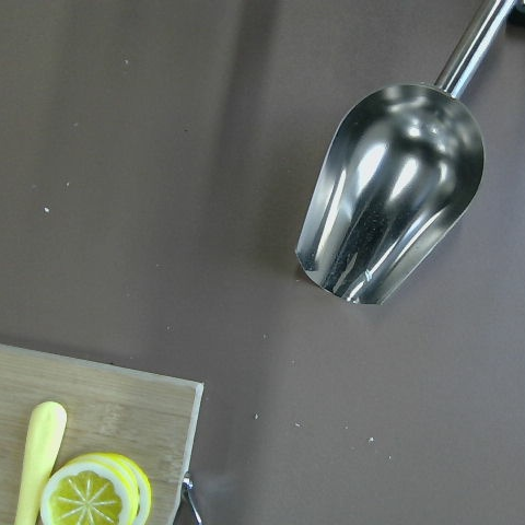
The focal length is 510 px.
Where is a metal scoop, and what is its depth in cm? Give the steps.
Pixel: (393, 208)
Edge pixels: (345, 300), (460, 37)
Size in the image = √((460 − 345)² + (300 − 37)²) = 287 px
Actual size ≈ 18.5 cm
Depth = focal length × actual size ÷ size in the image = 510 × 18.5 ÷ 287 = 32.9 cm
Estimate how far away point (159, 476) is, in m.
0.33
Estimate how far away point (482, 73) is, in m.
0.36
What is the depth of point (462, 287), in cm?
35.4
